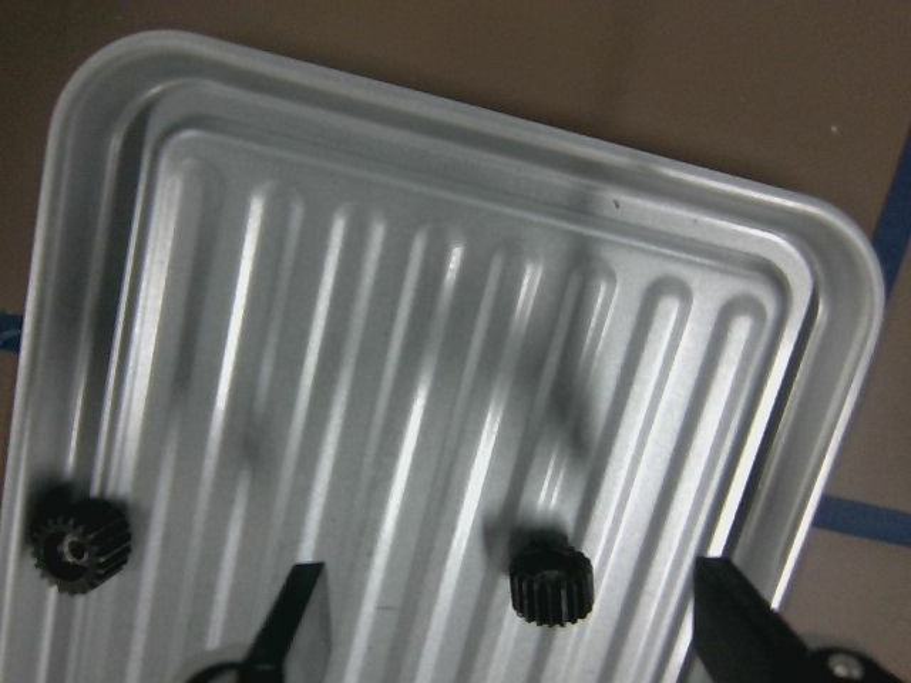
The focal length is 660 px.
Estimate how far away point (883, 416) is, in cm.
17.9
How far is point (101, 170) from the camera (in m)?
0.16
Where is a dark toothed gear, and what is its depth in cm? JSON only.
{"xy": [80, 539], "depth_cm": 16.4}
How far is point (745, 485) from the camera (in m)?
0.18
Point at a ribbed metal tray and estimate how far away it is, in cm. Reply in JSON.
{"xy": [377, 330], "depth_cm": 16.9}
